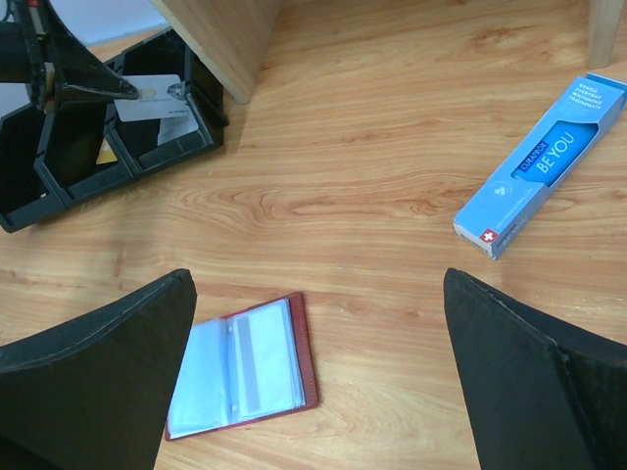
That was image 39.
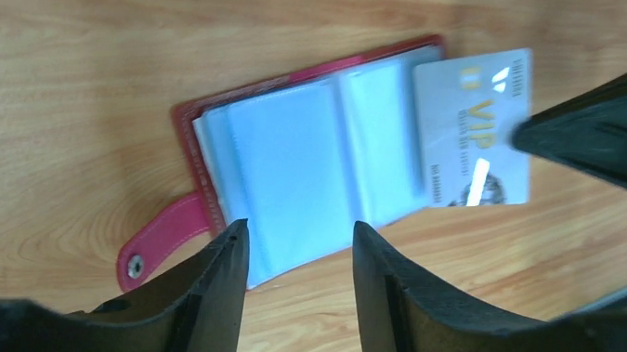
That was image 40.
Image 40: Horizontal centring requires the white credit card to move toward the left.
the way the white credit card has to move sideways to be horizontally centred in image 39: right.
